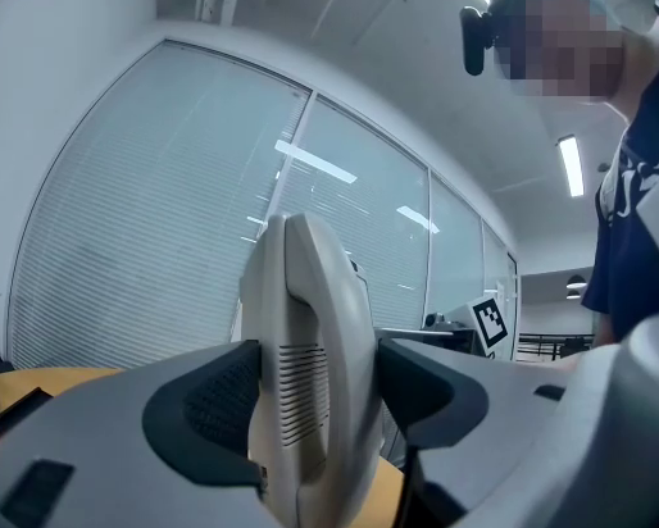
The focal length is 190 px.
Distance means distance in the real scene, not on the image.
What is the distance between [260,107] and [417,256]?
4.264 ft

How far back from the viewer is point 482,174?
219.0cm

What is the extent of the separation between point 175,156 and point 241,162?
0.296 meters

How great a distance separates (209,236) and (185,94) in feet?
2.533

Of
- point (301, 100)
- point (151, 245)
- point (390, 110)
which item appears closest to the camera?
point (151, 245)

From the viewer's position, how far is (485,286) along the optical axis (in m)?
1.782

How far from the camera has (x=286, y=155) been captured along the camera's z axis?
2.793 ft

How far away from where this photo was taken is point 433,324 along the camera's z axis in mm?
239

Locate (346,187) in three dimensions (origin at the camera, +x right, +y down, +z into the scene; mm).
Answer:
(97, -417, 1007)

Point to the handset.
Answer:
[353,376]

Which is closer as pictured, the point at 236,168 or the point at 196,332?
the point at 196,332

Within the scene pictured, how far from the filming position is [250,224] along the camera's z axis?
0.760 meters

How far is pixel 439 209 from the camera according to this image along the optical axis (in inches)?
56.59

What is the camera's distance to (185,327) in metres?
0.609

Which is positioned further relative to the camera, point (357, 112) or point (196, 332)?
point (357, 112)

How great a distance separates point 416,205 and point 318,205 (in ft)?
2.552

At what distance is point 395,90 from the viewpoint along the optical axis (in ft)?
4.601

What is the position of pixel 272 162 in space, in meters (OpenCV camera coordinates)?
(-0.268, -0.482, 0.818)
